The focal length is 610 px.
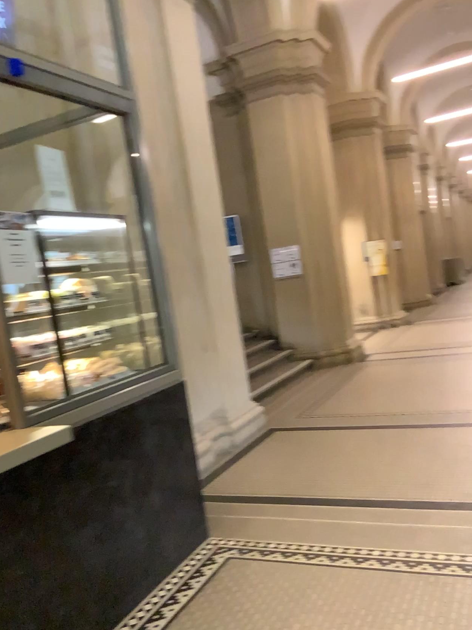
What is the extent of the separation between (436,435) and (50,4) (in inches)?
161

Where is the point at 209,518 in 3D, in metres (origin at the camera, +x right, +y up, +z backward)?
(-0.16, -1.25, -3.68)

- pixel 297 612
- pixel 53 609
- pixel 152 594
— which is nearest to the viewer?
pixel 53 609

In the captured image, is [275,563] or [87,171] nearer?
[275,563]

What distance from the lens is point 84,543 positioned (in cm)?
256

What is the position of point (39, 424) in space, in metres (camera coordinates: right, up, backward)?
(-0.79, -0.44, -2.40)

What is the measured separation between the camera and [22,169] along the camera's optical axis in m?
4.03

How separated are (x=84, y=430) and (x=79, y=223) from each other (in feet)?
3.32

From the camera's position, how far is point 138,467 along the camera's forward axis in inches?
117

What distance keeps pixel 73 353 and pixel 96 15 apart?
2.39 metres

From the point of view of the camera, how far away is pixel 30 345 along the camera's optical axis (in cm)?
283

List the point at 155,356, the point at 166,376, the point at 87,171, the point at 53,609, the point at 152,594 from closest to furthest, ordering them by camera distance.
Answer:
the point at 53,609 → the point at 152,594 → the point at 166,376 → the point at 155,356 → the point at 87,171

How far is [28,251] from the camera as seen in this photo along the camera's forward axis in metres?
2.57

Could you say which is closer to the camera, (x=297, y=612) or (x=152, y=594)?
(x=297, y=612)

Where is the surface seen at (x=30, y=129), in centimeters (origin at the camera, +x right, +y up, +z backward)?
(-122, 110, -361)

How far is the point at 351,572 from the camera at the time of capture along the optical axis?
9.20 feet

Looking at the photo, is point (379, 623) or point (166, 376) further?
point (166, 376)

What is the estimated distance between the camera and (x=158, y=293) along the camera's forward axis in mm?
3440

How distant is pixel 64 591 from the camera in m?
2.42

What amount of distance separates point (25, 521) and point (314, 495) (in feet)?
6.71

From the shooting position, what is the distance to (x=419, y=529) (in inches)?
124

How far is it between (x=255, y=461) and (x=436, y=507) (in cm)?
159

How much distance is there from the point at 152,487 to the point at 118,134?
96.7 inches
